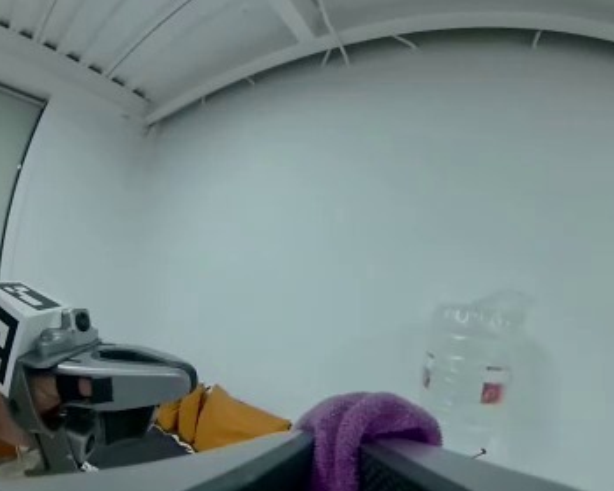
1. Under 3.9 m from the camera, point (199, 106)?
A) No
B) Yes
B
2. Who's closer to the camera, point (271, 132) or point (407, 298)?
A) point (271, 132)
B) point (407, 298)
B
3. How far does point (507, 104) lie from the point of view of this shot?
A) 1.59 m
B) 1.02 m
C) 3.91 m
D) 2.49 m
B
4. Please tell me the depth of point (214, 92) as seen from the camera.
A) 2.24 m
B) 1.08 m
A
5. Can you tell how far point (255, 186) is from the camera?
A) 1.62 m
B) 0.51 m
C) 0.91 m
A
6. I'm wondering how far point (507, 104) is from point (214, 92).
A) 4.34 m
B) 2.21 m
B
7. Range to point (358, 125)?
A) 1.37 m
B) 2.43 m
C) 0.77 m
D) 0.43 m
A
